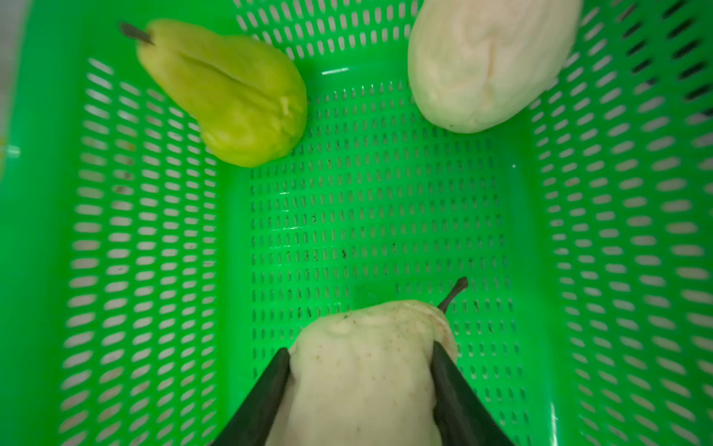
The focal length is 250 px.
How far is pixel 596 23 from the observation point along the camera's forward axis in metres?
0.109

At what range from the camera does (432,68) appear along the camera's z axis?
12.1cm

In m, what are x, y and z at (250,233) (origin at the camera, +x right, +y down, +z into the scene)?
(-0.073, 0.010, 0.178)

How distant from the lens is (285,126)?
0.487 ft

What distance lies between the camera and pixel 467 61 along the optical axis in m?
0.108

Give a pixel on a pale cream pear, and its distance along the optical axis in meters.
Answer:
(362, 378), 0.071 meters

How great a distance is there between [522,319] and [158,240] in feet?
0.688

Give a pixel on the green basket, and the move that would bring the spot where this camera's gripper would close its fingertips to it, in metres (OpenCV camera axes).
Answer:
[366,212], offset (0.009, -0.054, 0.073)

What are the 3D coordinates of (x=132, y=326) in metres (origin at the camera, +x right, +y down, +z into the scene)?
(-0.106, 0.049, 0.120)

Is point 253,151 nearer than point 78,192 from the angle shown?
No

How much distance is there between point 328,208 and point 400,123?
7.4 centimetres

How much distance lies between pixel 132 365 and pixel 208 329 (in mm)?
41

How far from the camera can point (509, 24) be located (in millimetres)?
97

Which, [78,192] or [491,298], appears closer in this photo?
[78,192]

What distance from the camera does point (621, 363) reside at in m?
0.108

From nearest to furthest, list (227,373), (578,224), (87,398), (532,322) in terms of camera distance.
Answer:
(87,398)
(578,224)
(532,322)
(227,373)

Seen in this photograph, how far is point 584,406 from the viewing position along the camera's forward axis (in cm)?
12.5

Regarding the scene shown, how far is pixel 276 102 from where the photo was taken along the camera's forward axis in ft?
0.462

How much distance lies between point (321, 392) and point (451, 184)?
0.136m
